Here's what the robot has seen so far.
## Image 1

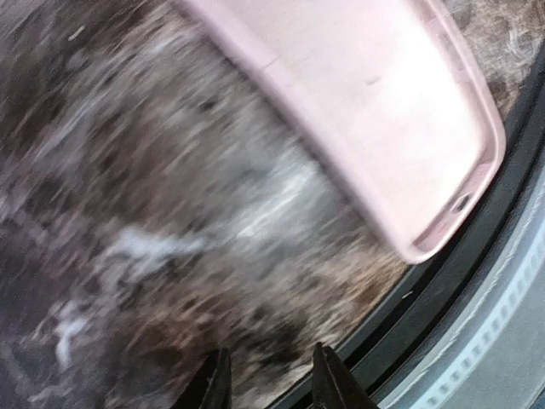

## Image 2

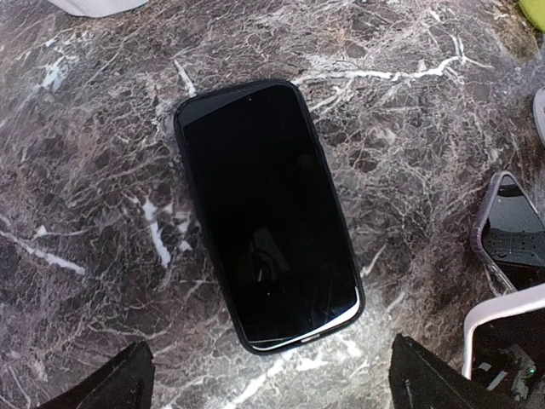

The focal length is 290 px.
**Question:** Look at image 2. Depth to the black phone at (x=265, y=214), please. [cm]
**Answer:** Roughly 15.5 cm.

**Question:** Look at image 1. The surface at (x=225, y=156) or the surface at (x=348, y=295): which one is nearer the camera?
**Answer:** The surface at (x=225, y=156) is nearer.

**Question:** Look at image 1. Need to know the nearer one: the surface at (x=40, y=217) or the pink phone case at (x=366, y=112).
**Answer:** The nearer one is the surface at (x=40, y=217).

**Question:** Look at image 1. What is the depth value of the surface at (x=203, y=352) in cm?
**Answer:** Around 9.3 cm.

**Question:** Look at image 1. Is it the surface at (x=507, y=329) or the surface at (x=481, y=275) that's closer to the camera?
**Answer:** The surface at (x=481, y=275) is nearer.

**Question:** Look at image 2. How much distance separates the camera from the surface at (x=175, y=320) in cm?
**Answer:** The surface at (x=175, y=320) sits about 15.5 cm away.

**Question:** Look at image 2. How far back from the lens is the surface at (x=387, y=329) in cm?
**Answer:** Around 16.8 cm.

